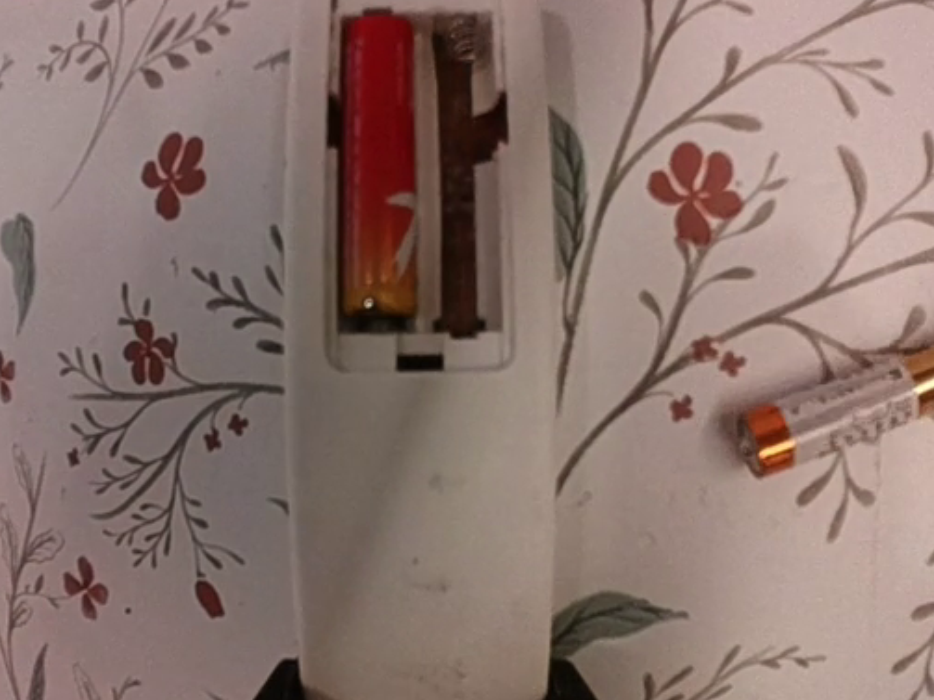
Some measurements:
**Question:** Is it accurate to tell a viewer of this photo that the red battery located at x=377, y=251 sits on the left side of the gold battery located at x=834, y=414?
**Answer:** Yes.

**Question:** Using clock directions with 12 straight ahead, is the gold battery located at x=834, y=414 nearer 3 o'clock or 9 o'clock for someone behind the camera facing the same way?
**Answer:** 3 o'clock.

